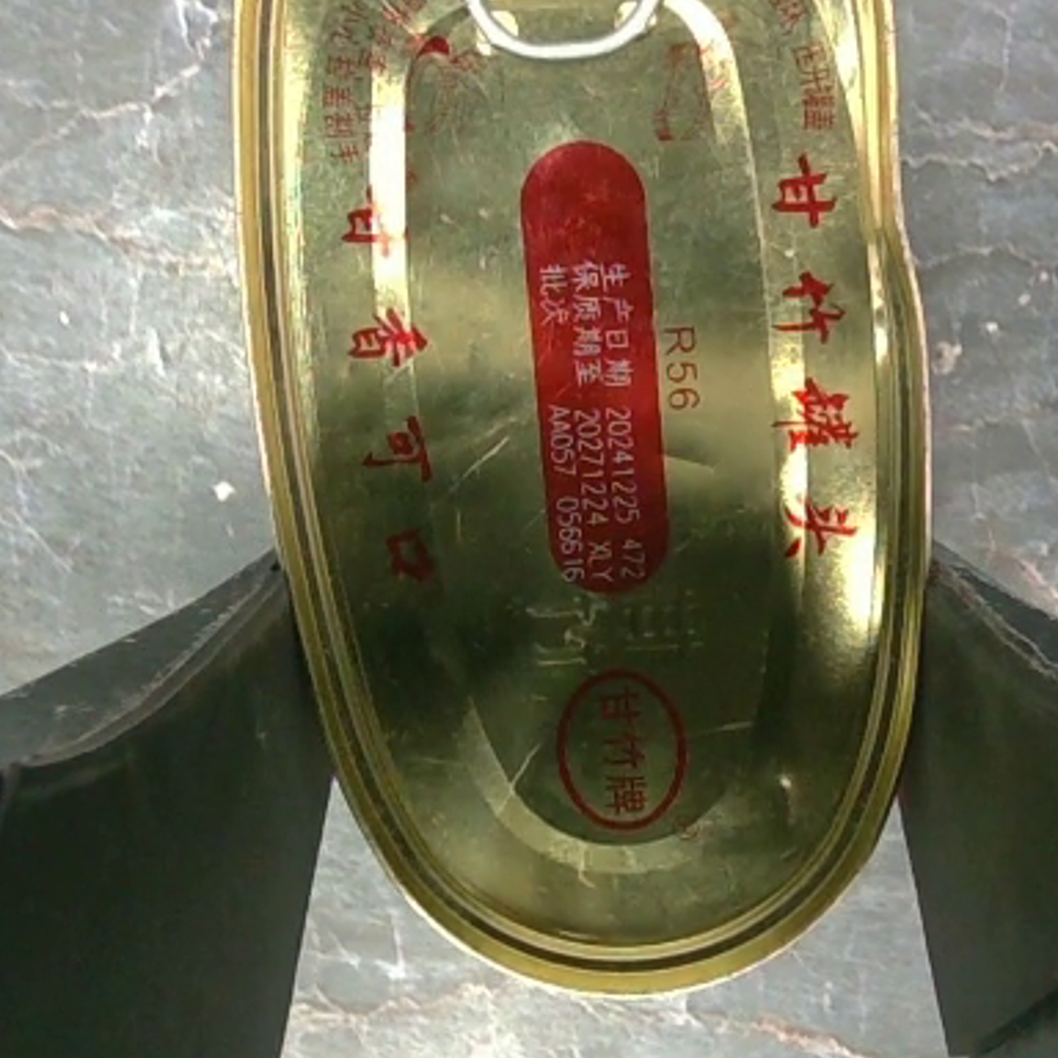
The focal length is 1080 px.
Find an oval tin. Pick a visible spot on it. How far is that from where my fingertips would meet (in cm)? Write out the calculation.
Where the fingertips would meet: pixel (611, 557), depth: about 14.9 cm
Oval tin: pixel (585, 309), depth: about 11.3 cm
Ahead = object depth - fingertip depth = 11.3 - 14.9 = -3.6 cm
Right of the fingertips: about -0.2 cm
Down from the fingertips: about -3.0 cm
Distance = sqrt(ahead^2 + right^2 + down^2) = sqrt((-3.6)^2 + (-0.2)^2 + (-3.0)^2) = 4.7 cm
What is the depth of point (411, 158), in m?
0.111
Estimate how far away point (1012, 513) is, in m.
0.165
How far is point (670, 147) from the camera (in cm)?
11.0
